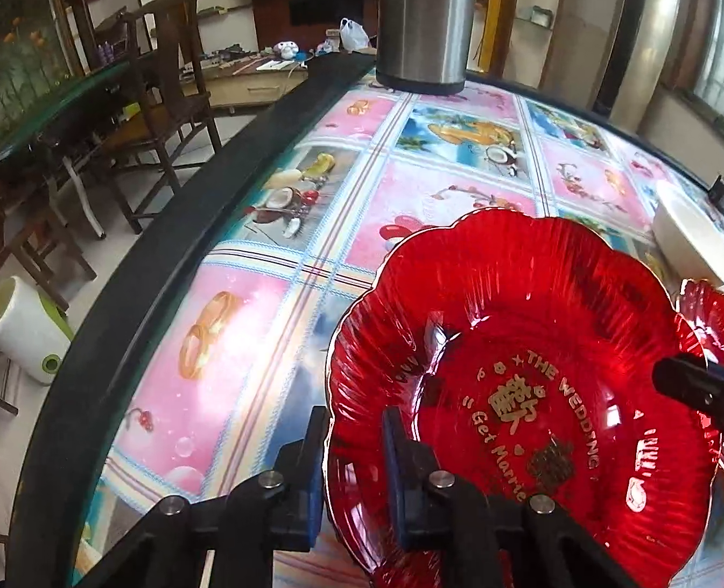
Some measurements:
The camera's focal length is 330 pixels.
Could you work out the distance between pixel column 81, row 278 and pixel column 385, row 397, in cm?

168.0

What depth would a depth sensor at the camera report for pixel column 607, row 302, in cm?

15.3

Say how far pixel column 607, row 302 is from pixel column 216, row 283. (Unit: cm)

23.0

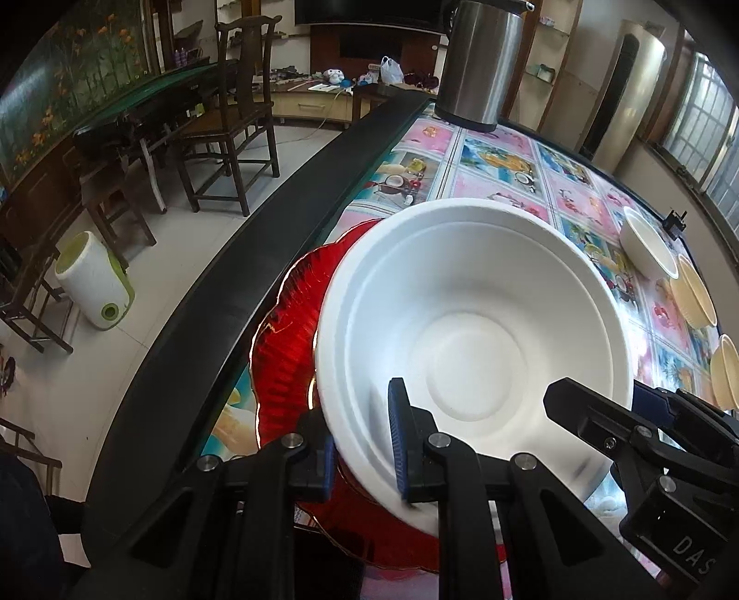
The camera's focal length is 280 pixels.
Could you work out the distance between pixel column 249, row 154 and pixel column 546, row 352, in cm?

196.8

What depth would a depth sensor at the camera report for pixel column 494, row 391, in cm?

13.9

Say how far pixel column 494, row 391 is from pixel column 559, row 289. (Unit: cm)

6.7

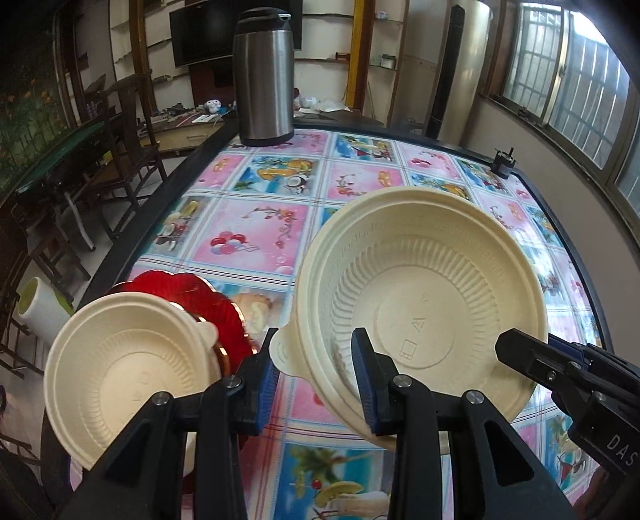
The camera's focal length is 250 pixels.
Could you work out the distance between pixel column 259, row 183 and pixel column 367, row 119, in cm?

138.4

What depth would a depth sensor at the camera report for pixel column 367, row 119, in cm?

137.5

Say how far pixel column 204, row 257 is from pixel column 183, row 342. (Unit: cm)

15.2

